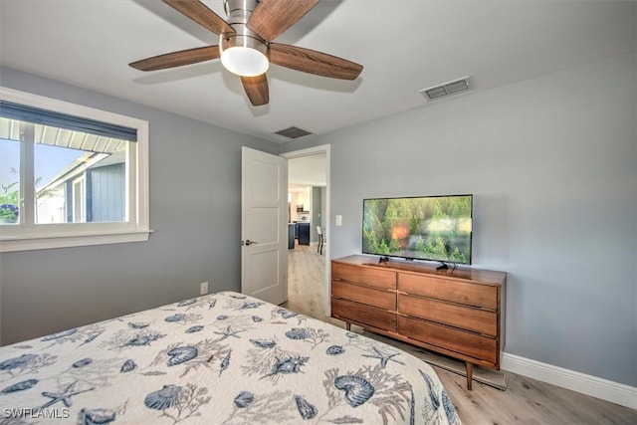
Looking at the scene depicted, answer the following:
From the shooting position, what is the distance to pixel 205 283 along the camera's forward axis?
2951mm

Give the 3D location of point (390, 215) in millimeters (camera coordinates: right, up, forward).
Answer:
(682, -28, 2439)

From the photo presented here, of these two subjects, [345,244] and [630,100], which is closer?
[630,100]

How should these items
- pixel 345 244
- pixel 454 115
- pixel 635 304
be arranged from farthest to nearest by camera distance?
1. pixel 345 244
2. pixel 454 115
3. pixel 635 304

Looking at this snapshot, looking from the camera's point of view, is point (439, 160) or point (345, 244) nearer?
point (439, 160)

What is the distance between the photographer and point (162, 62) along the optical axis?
52.3 inches

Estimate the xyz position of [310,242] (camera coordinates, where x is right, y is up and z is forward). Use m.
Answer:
(-0.33, -1.18, 10.18)

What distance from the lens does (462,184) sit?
2334 mm

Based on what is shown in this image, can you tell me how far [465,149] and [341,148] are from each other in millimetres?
1354

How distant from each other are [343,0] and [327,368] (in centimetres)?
167

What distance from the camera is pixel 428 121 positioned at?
2518 mm

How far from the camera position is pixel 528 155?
6.67 ft

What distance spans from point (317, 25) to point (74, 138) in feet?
7.35

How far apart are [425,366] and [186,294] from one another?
2547 millimetres

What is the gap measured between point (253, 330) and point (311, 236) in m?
9.03

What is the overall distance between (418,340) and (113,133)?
3.16 metres

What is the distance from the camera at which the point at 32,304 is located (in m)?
1.93

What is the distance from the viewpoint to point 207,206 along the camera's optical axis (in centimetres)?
298

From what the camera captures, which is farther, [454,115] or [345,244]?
[345,244]

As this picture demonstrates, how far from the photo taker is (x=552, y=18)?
4.56ft

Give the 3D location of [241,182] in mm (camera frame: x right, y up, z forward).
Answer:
(-965, 374, 3230)

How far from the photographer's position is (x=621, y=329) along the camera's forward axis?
1.72 metres

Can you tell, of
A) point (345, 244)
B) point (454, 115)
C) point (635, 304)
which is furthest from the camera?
point (345, 244)
